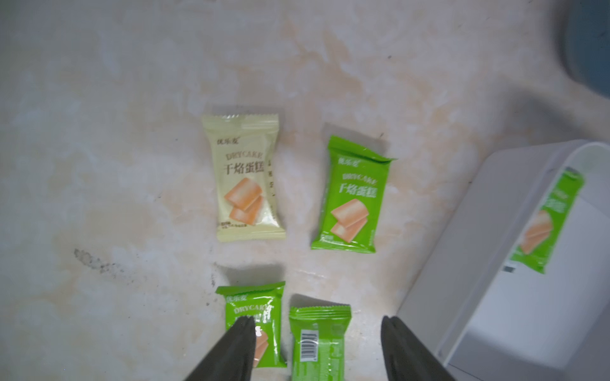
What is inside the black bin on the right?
The bin is white; it holds a green packet.
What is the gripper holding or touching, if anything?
The gripper does not appear to be holding anything.
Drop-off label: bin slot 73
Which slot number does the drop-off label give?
The label gives bin slot 73.
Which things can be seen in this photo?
There are several green snack packets, a cream one, a white bin, dark gripper fingers and part of a bluish-grey object on a pale mottled surface.
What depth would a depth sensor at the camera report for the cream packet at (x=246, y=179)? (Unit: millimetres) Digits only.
158
